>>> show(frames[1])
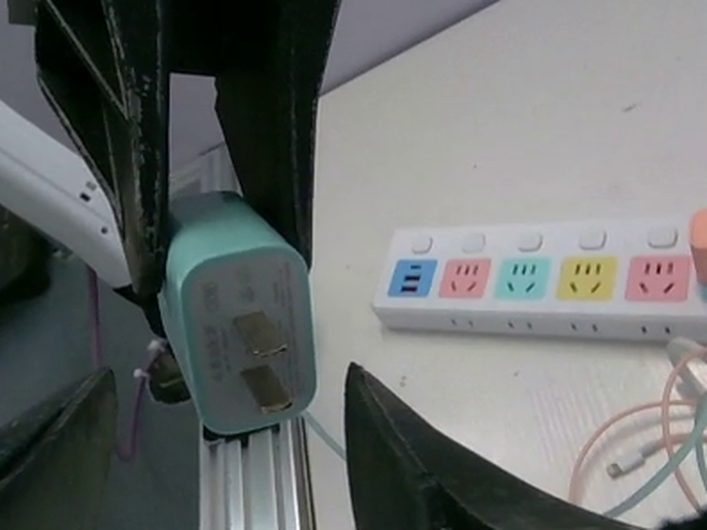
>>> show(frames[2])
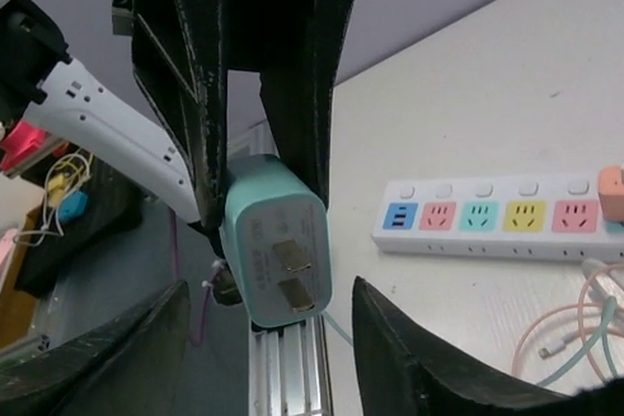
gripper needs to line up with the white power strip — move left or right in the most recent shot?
right
